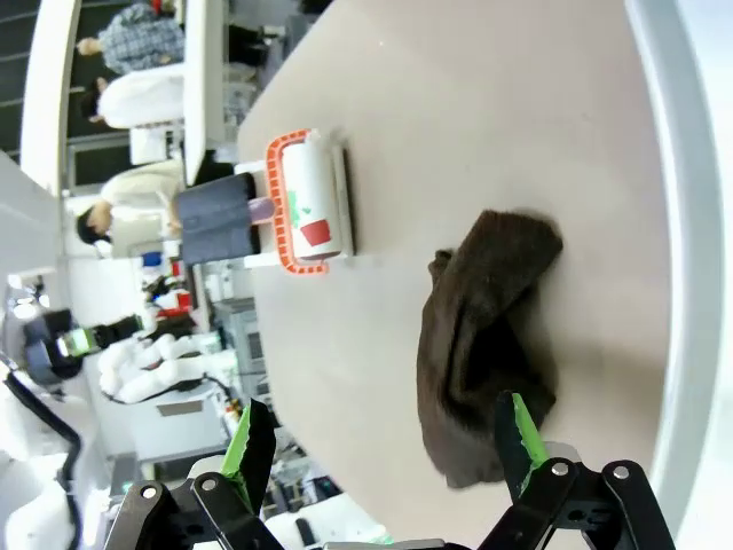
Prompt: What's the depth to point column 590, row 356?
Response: Looks like 18.5 cm.

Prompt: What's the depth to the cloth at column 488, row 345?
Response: About 21.1 cm.

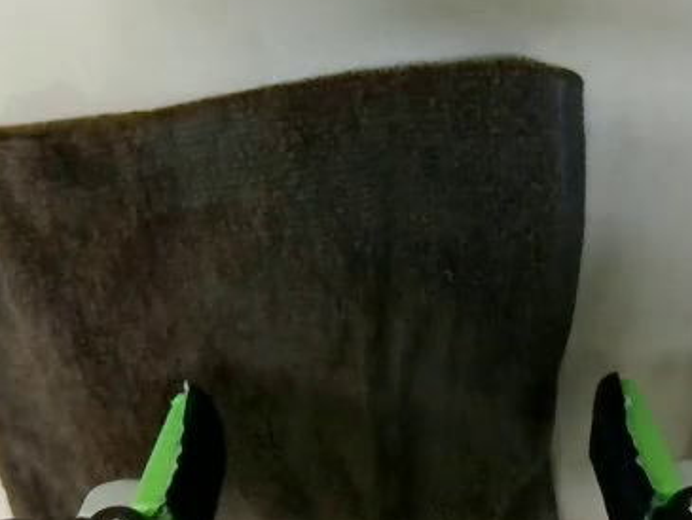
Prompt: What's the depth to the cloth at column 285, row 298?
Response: Looks like 15.4 cm.

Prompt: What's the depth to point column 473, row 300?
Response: About 14.5 cm.

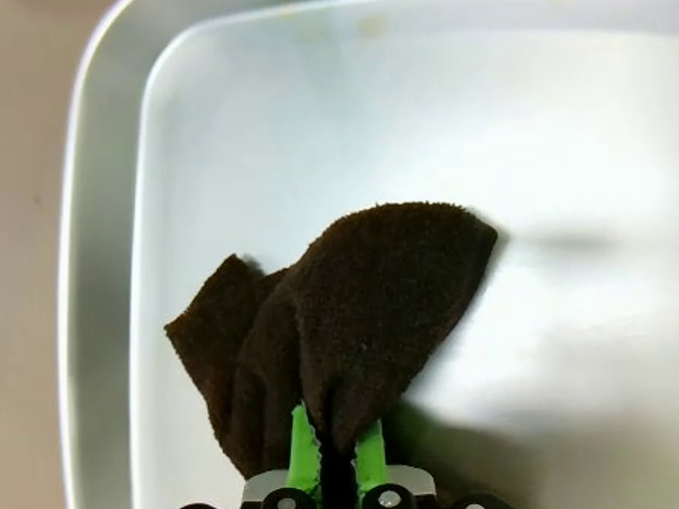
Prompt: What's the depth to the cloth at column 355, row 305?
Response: Looks like 13.9 cm.

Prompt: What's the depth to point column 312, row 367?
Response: About 13.4 cm.

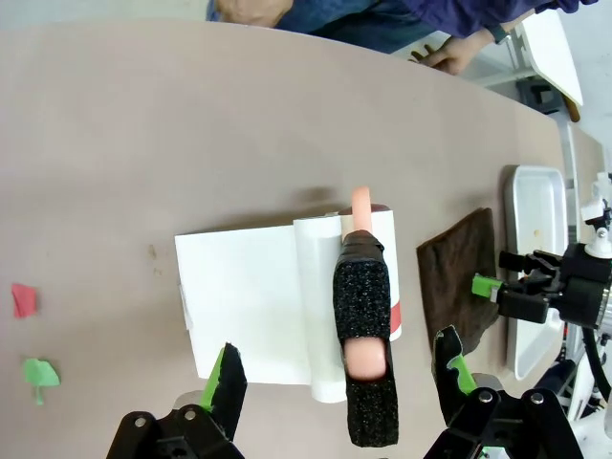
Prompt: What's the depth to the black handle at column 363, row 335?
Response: Looks like 12.0 cm.

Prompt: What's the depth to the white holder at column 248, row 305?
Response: About 20.9 cm.

